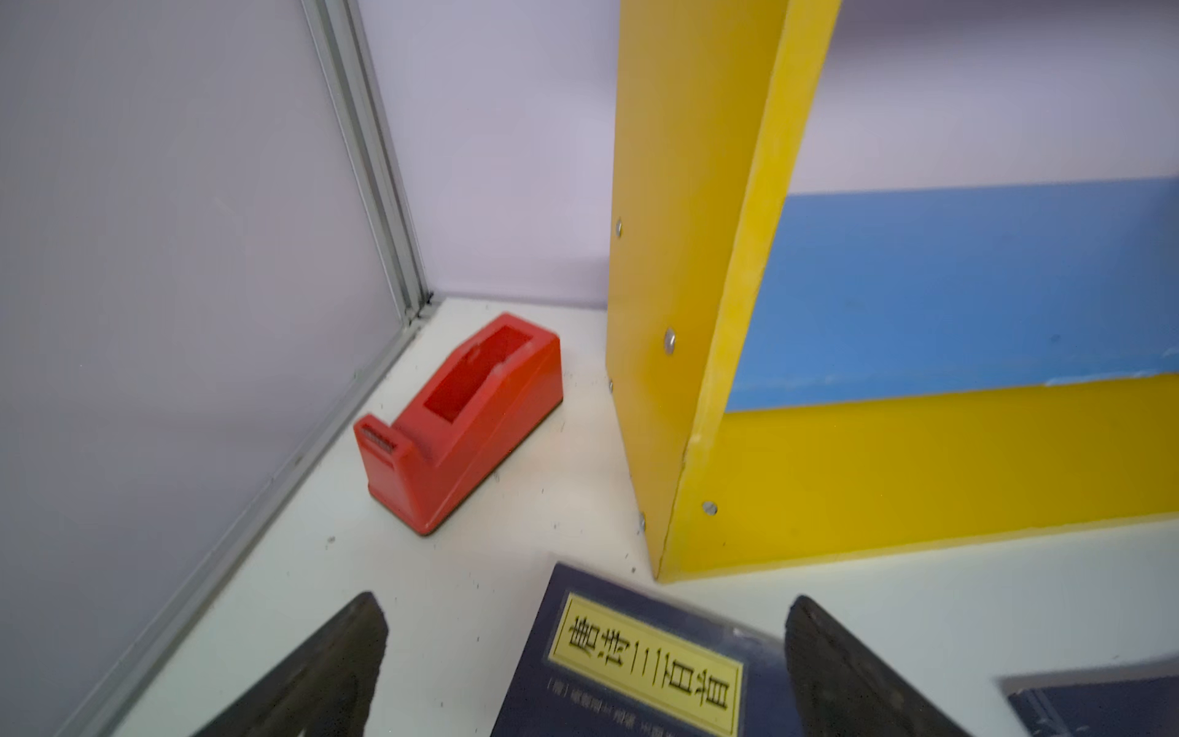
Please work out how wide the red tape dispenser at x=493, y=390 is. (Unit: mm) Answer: 76
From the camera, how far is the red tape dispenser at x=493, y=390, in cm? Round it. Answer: 29
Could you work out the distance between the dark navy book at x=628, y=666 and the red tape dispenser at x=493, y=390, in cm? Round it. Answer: 17
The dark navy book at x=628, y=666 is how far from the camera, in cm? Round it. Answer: 21
